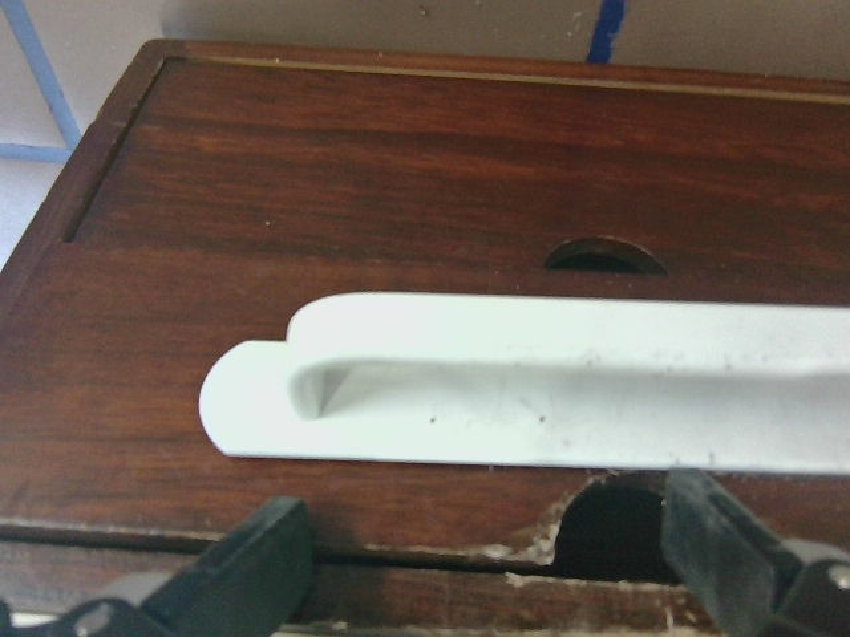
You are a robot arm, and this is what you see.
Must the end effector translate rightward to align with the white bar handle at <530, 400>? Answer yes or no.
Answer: Yes.
